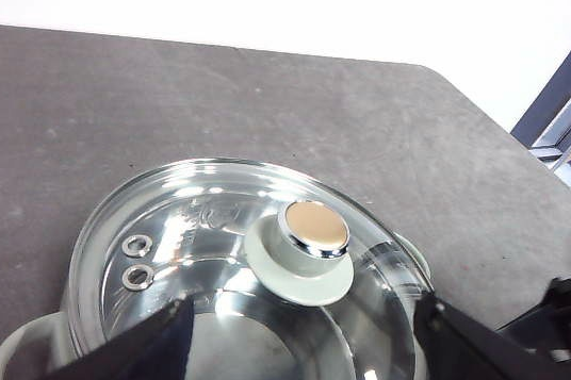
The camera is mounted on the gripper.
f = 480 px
Query: How far does the camera sit from the lid, in millimeters?
Result: 407 mm
Query: How wide should I open the fingers to get around the knob, in millimeters?
Result: 56 mm
